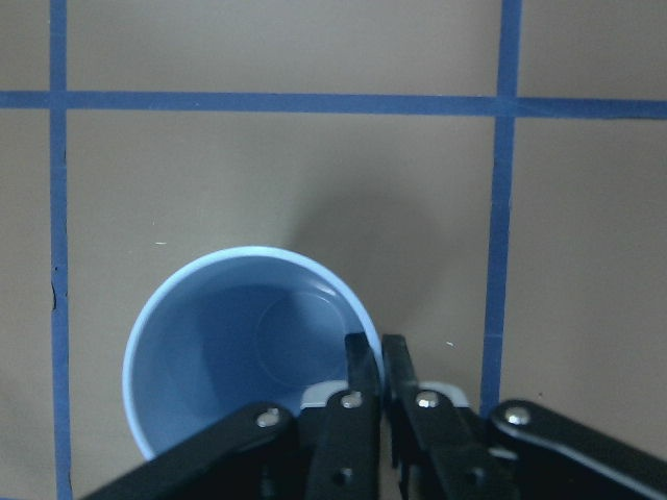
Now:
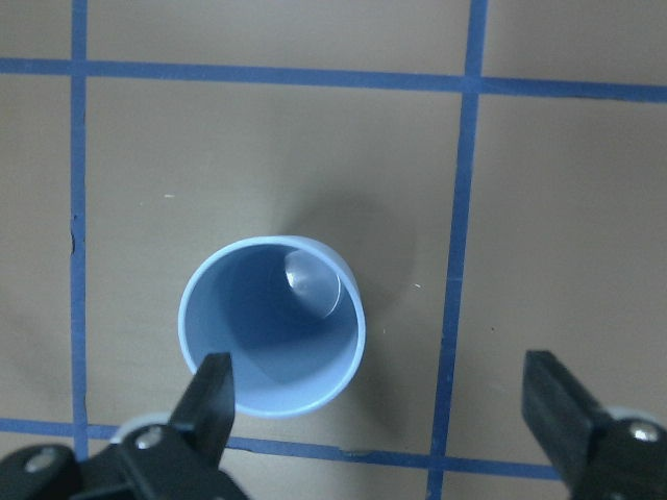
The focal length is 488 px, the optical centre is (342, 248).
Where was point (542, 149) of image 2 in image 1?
[593, 180]
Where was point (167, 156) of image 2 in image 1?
[157, 198]
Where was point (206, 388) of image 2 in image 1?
on the gripper
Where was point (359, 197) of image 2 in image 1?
[377, 240]
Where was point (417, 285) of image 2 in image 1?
[449, 343]
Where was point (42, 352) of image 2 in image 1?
[21, 421]
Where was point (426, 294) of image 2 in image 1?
[460, 352]
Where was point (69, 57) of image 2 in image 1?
[47, 88]
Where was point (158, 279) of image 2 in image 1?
hidden
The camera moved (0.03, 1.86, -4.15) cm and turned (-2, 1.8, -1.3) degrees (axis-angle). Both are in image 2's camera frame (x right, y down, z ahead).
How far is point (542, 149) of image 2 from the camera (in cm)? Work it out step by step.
In image 1: (593, 180)
Lens distortion: small
Without the rotation = (593, 180) rotated by (2, -1.8, 1.3) degrees = (577, 169)
Disparity in x = 577 - 542 = 35 px
Pixels from centre = 577 - 342 = 235 px
Depth = (focal length × move right - pixels from centre × move ahead) / disparity = (488 × 0.03 - 235 × (-4.15)) / 35 = (14.64 - (-975.25)) / 35 = 989.89 / 35 = 28.3 cm
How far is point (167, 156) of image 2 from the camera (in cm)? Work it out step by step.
In image 1: (157, 198)
Lens distortion: small
Without the rotation = (157, 198) rotated by (2, -1.8, 1.3) degrees = (140, 176)
Disparity in x = 140 - 167 = -27 px
Pixels from centre = 140 - 342 = -202 px
Depth = (focal length × move right - pixels from centre × move ahead) / disparity = (488 × 0.03 - (-202) × (-4.15)) / (-27) = (14.64 - 838.3) / (-27) = -823.66 / (-27) = 30.5 cm
